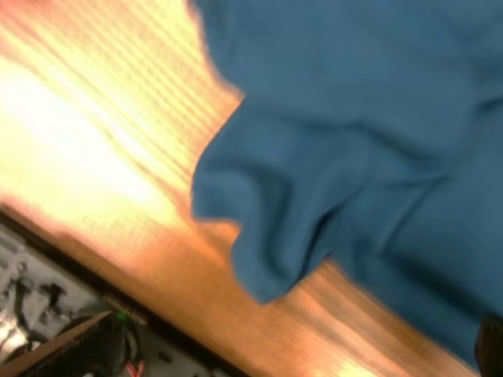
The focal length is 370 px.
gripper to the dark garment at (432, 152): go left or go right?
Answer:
right
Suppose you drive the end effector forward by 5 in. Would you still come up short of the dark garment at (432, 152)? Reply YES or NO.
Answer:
YES
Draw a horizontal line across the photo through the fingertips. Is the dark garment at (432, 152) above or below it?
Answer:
above
